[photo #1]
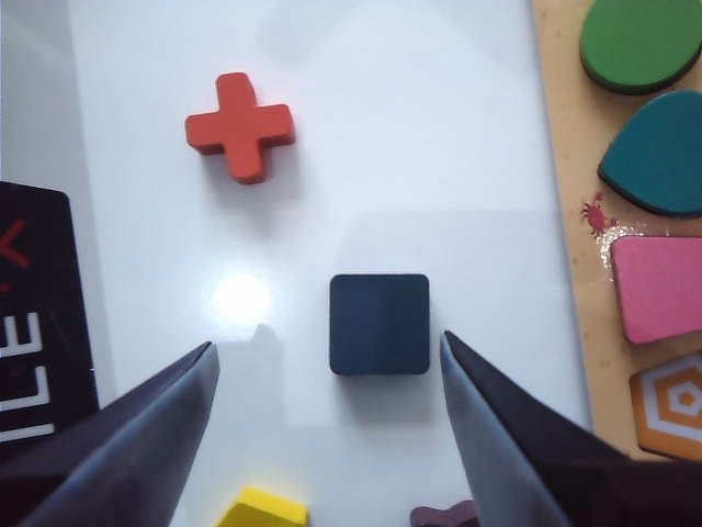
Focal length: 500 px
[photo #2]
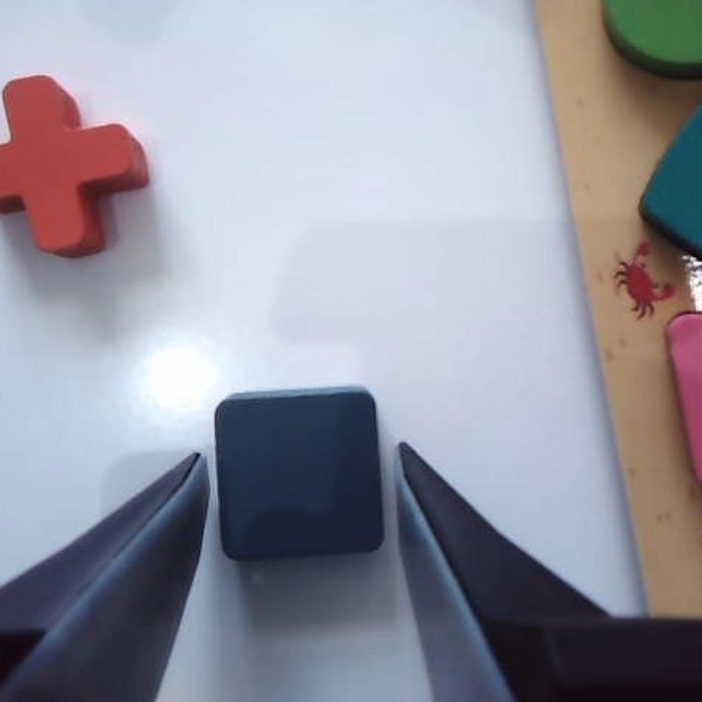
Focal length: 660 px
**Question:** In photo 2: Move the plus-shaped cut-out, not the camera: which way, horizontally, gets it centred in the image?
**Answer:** right

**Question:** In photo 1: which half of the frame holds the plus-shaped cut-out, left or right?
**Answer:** left

